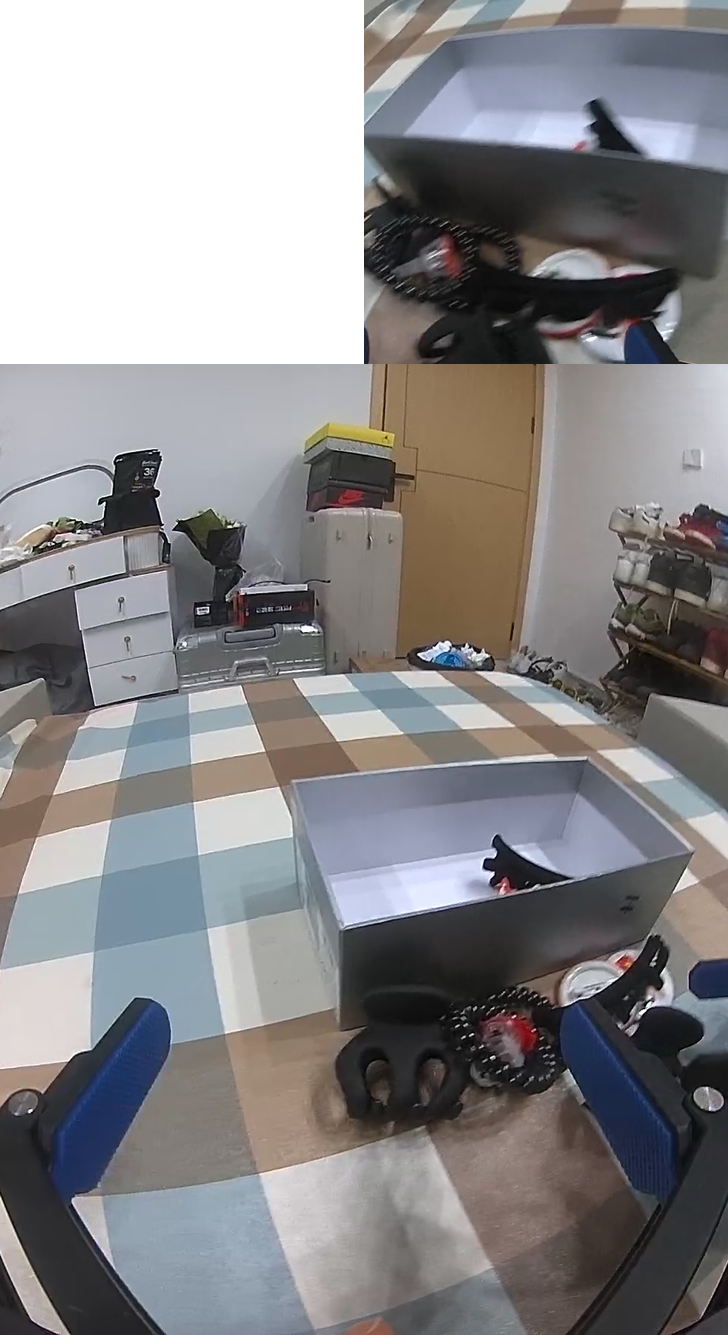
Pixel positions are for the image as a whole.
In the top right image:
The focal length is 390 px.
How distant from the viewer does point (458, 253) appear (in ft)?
0.578

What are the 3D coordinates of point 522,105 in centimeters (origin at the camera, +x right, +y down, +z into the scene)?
(-1.5, -5.0, 25.3)

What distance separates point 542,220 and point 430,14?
0.459 m

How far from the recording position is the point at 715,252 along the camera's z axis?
0.137 m

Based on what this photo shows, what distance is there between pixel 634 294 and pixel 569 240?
0.045 m

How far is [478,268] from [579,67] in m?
0.124

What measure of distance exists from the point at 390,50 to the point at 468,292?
404 millimetres

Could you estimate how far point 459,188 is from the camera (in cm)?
17.9

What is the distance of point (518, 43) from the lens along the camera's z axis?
0.713 feet

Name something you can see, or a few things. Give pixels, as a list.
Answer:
- long black band (589, 285)

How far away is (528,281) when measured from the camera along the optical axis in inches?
6.05

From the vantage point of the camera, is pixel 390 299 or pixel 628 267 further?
pixel 390 299

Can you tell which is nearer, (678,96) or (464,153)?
(464,153)

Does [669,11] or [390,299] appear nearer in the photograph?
[390,299]

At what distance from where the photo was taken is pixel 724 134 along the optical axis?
202 mm

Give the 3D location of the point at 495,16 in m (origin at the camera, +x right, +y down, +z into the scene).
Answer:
(-0.054, -0.197, 0.426)

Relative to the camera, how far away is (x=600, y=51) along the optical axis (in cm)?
20.1

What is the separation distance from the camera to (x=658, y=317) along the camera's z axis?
0.140 m
